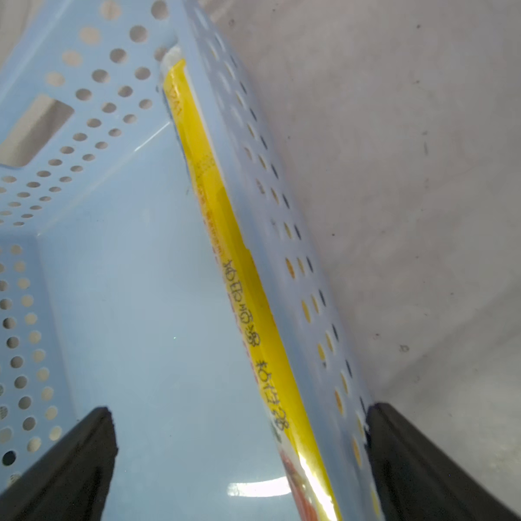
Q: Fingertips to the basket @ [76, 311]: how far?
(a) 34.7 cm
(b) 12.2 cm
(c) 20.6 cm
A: c
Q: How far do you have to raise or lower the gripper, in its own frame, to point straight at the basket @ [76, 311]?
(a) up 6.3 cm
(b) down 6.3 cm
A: b
